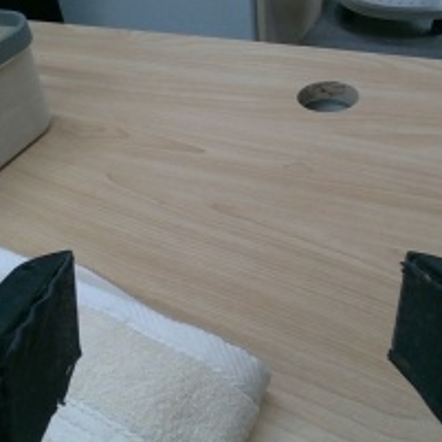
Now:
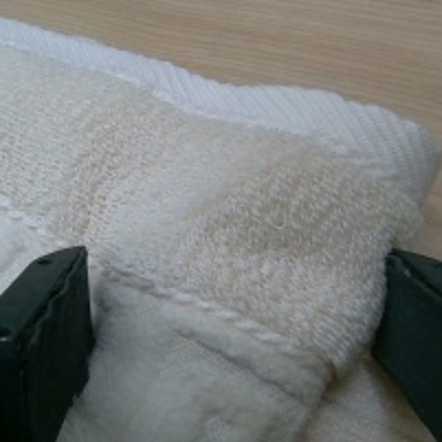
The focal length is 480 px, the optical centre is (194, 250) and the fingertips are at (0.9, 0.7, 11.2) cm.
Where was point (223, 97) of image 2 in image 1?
[165, 328]
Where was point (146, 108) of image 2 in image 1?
[124, 332]
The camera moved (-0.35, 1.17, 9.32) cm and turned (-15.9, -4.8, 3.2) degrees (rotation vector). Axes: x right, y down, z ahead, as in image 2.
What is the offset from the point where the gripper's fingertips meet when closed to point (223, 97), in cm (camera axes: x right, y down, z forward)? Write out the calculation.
Same point in image 1: (165, 328)
Lens distortion: small
Without the rotation = (165, 328) rotated by (15.9, 4.8, -3.2) degrees = (206, 194)
Parallax in y = 194 - 97 = 97 px
Pixels from centre = 194 - 250 = -56 px
Depth = (focal length * move down - pixels from centre * move ahead) / parallax = (480 * 1.17 - (-56) * 9.32) / 97 = (561.6 - (-521.92)) / 97 = 1083.52 / 97 = 11.2 cm
Right of the camera = (x - centre x) * depth / focal length = (223 - 194) * 11.2 / 480 = 0.7 cm
Down from the camera = (y - centre y) * depth / focal length = (97 - 250) * 11.2 / 480 = -3.6 cm
From the fingertips = (right, down, depth) - fingertips = (0.7, -3.6, 11.2) - (0.9, 0.7, 11.2) = (-0.2, -4.3, 0.0) cm
Would the fingertips close on that exact spot? no
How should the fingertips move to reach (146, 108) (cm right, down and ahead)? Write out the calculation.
Same point in image 1: (124, 332)
Lens distortion: small
Without the rotation = (124, 332) rotated by (15.9, 4.8, -3.2) degrees = (166, 200)
Parallax in y = 200 - 108 = 92 px
Pixels from centre = 200 - 250 = -50 px
Depth = (focal length * move down - pixels from centre * move ahead) / parallax = (480 * 1.17 - (-50) * 9.32) / 92 = (561.6 - (-466)) / 92 = 1027.6 / 92 = 11.2 cm
Right of the camera = (x - centre x) * depth / focal length = (146 - 194) * 11.2 / 480 = -1.1 cm
Down from the camera = (y - centre y) * depth / focal length = (108 - 250) * 11.2 / 480 = -3.3 cm
From the fingertips = (right, down, depth) - fingertips = (-1.1, -3.3, 11.2) - (0.9, 0.7, 11.2) = (-2.0, -4.0, 0.0) cm
Would the fingertips close on that exact spot? no
